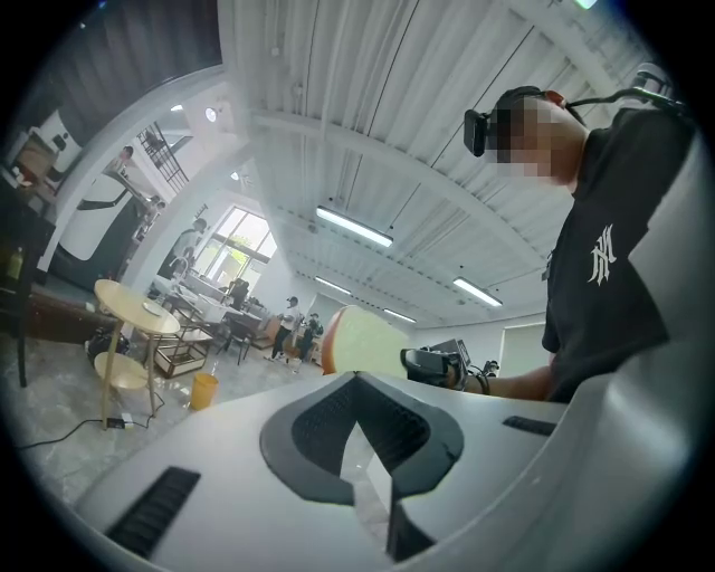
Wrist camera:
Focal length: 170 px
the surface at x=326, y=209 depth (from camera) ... 2.024 meters
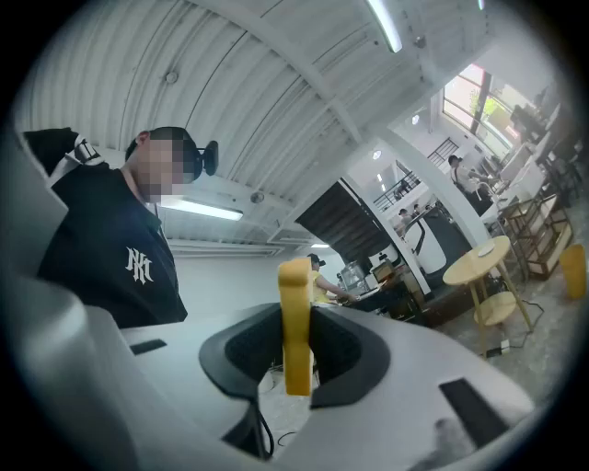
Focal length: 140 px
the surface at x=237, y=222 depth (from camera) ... 2.518 meters
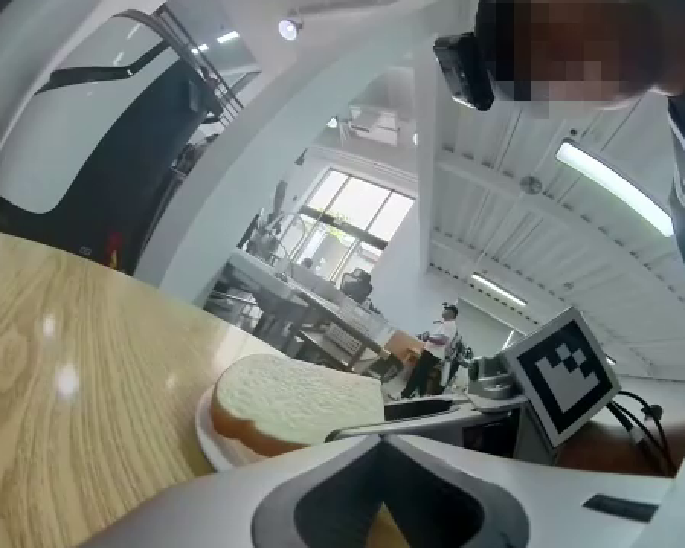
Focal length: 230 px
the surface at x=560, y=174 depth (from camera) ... 1.466 meters
